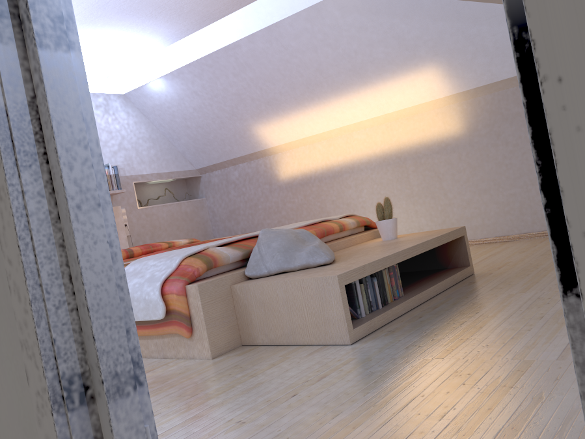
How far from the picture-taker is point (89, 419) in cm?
107

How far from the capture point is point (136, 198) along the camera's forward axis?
20.3 feet

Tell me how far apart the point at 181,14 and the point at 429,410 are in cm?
407

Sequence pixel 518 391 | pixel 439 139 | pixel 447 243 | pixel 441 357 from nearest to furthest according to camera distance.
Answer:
pixel 518 391, pixel 441 357, pixel 447 243, pixel 439 139

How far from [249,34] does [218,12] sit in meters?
0.34

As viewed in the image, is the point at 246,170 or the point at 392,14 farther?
the point at 246,170

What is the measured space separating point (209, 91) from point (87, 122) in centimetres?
483

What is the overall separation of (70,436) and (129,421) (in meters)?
0.11

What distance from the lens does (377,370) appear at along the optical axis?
2.06 metres

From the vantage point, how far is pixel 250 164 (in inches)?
256

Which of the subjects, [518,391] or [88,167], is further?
[518,391]

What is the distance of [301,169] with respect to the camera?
19.9 ft

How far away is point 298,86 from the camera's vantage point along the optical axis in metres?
5.40

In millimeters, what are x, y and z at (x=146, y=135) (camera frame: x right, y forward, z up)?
(-1634, 6420, 937)

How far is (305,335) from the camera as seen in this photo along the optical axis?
2.62 meters

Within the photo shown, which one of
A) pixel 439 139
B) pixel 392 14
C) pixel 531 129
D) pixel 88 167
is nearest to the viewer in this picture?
pixel 531 129

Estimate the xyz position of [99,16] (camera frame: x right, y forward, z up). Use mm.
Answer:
(-1508, 4449, 1581)

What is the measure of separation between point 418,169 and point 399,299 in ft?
8.28

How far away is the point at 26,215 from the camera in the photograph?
1033 millimetres

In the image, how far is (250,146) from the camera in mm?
6296

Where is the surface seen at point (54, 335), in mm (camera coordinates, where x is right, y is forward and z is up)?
(-431, 1040, -210)

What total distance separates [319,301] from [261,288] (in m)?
0.33

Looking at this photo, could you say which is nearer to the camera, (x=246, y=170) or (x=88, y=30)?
(x=88, y=30)
